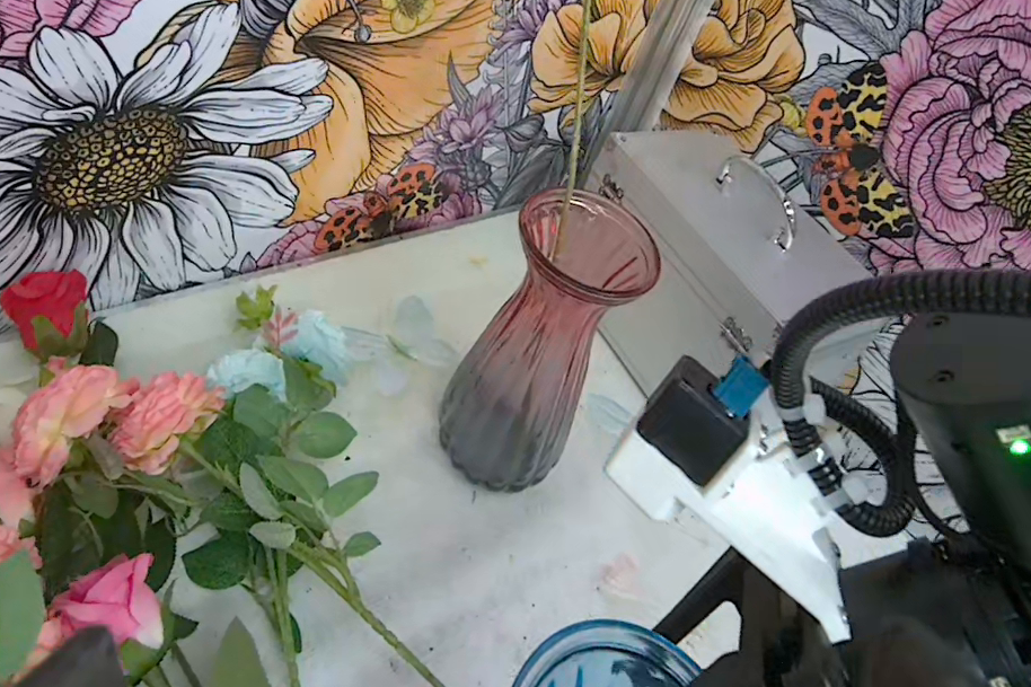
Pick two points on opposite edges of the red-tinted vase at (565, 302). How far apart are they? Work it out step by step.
Real span ≈ 22.7 cm
Opposite edges: (487, 488), (608, 200)
Span in the image = √((608 − 487)² + (488 − 200)²) = 312 px
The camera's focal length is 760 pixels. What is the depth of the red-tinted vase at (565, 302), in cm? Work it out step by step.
Depth = focal length × real span ÷ span in the image = 760 × 22.7 ÷ 312 = 55.3 cm
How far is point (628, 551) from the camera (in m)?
0.596
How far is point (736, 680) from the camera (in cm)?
24.8
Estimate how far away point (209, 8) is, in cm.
52.2
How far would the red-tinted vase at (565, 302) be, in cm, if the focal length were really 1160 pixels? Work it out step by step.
Depth = focal length × real span ÷ span in the image = 1160 × 22.7 ÷ 312 = 84.4 cm
